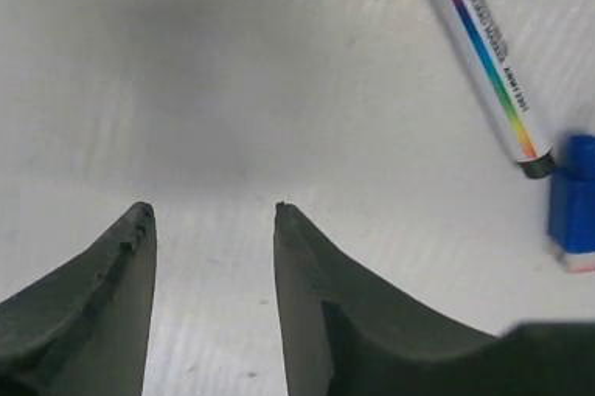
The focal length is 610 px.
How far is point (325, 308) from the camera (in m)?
0.085
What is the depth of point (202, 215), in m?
0.182
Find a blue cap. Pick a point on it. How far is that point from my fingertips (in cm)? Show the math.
Where the fingertips would meet: pixel (215, 218), depth ≈ 14.9 cm
Blue cap: pixel (580, 182), depth ≈ 16.7 cm
Ahead = object depth − fingertip depth = 16.7 − 14.9 = 1.8 cm
Right of the fingertips ≈ 10.1 cm
Down from the fingertips ≈ -0.8 cm
Total distance = √(ahead² + right² + down²) = √(1.8² + 10.1² + (-0.8)²) = 10.3 cm
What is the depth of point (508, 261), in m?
0.186
